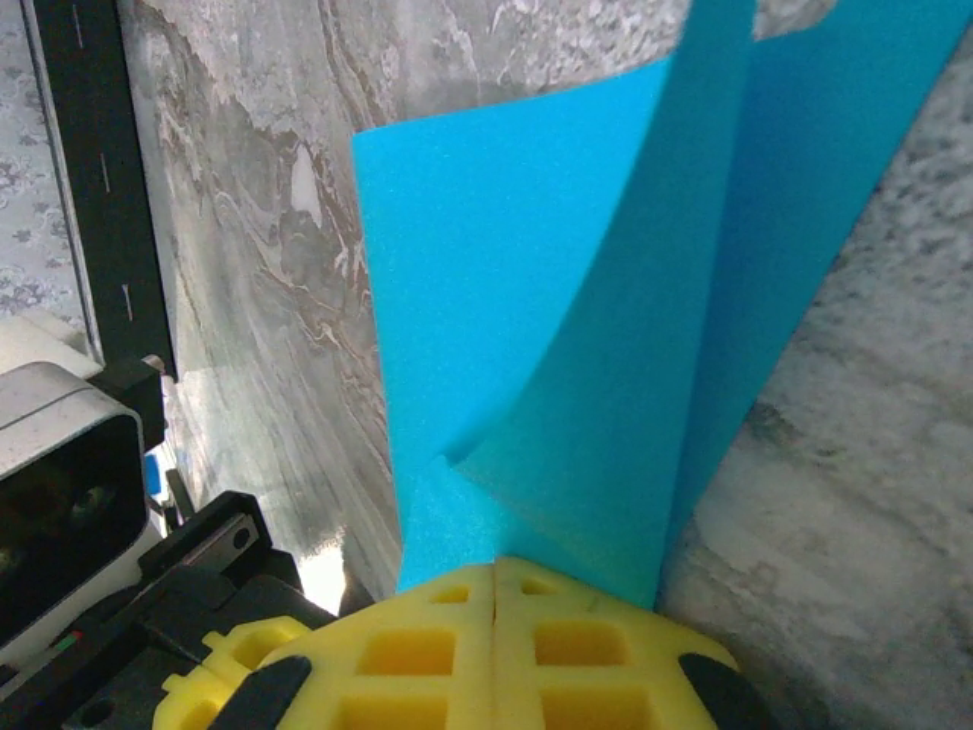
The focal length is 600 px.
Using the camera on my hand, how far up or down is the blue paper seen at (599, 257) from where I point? up 0.054 m
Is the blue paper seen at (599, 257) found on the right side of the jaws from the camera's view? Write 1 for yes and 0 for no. 1
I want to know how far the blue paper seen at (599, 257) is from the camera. ~0.069 m
